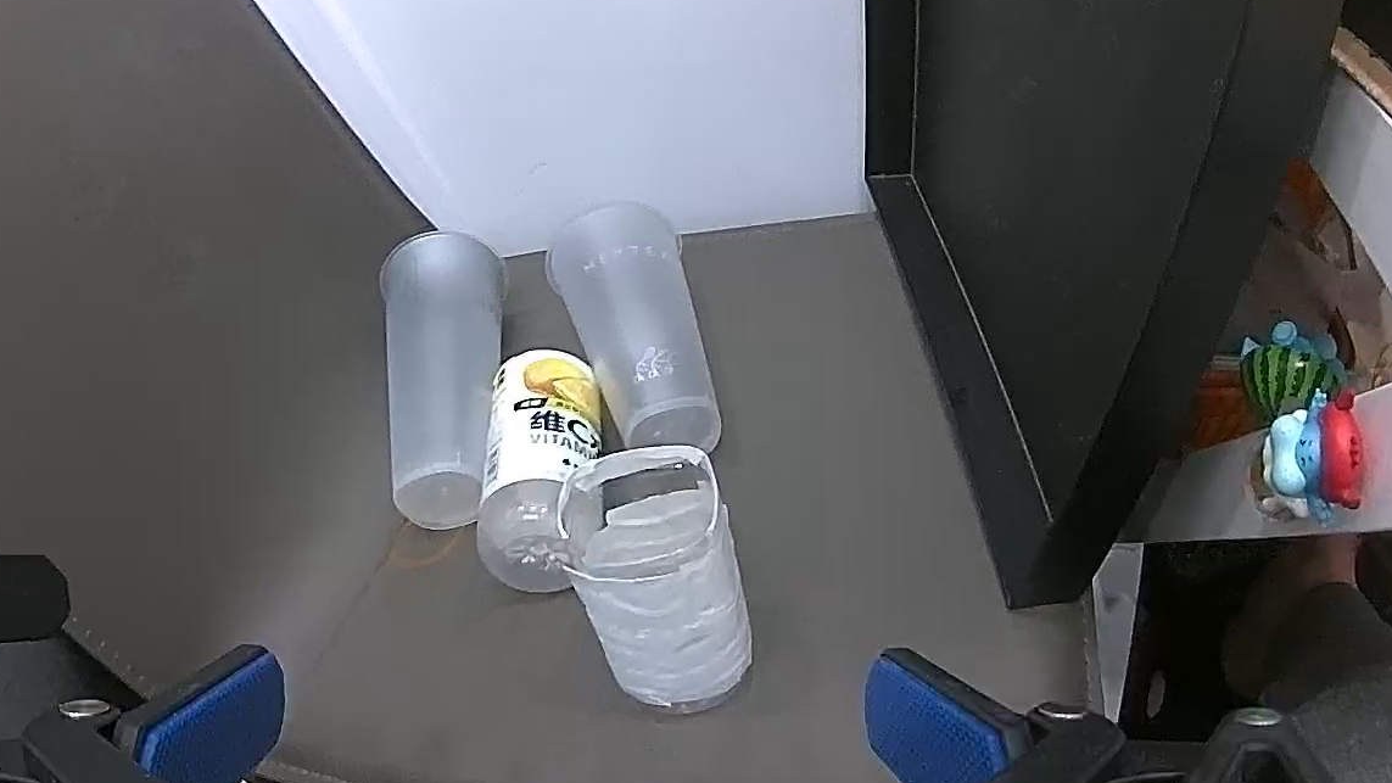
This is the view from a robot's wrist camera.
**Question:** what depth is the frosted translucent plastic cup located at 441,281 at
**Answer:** approx. 559mm

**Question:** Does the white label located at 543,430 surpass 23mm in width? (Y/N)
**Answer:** Y

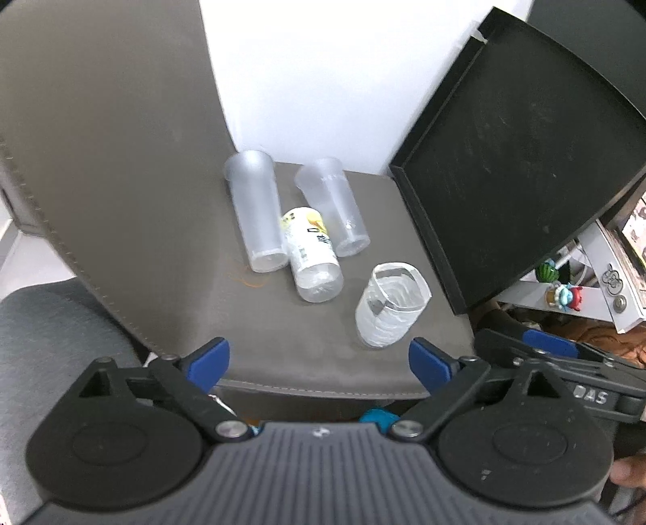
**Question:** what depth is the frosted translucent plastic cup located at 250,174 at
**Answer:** approx. 431mm

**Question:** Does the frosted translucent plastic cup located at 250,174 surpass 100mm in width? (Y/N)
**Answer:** N

